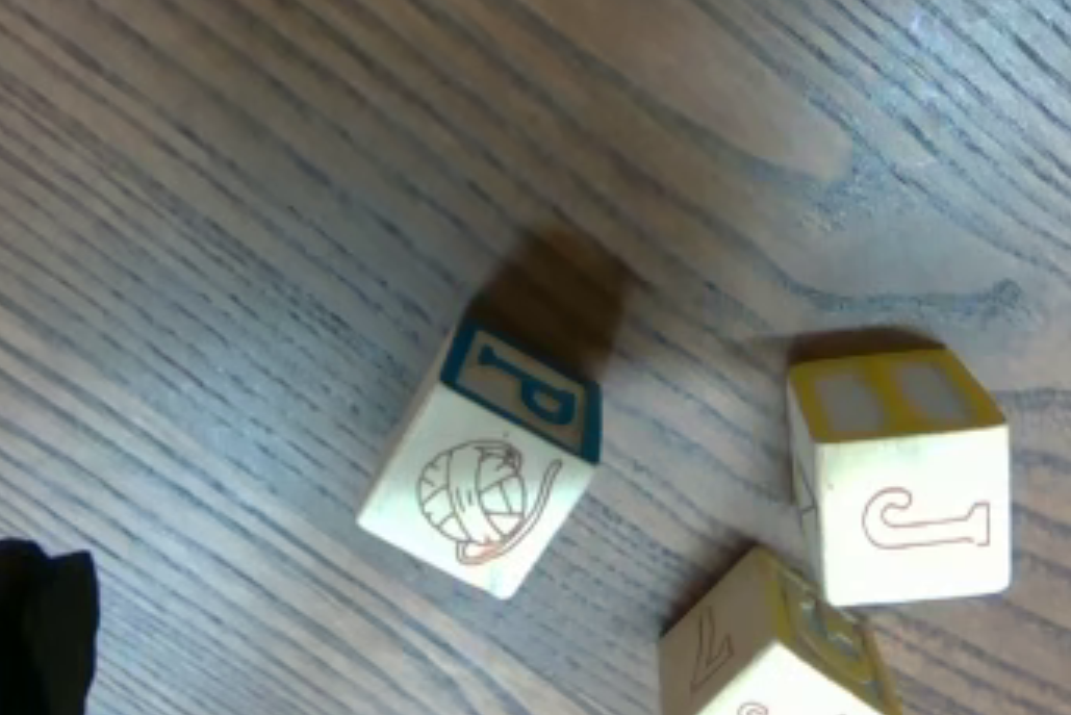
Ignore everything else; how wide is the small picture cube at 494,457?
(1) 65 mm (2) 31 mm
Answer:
(2)
